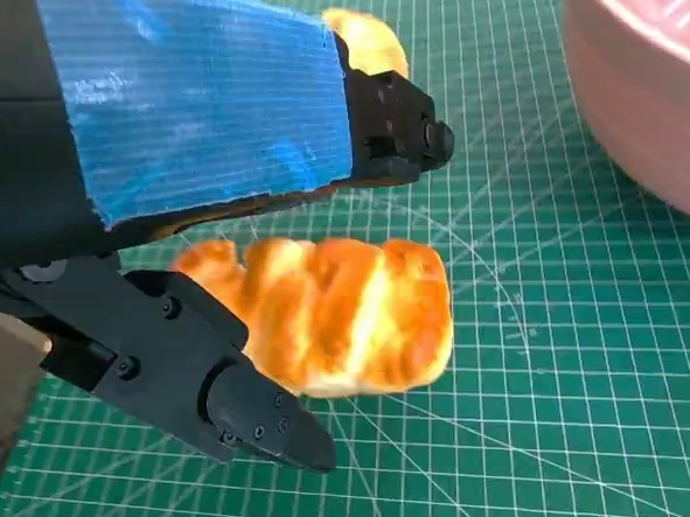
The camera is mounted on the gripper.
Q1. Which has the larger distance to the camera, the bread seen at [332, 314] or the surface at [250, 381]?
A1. The bread seen at [332, 314].

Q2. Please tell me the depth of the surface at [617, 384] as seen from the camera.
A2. 17.0 centimeters.

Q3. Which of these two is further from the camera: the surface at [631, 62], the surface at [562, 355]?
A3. The surface at [562, 355].

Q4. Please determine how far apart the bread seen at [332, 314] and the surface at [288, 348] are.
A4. 1.9 centimeters.

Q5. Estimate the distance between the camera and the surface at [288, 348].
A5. 15.7 centimeters.

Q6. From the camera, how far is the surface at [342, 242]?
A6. 17.6 centimeters.

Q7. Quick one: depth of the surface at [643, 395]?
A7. 16.7 centimeters.

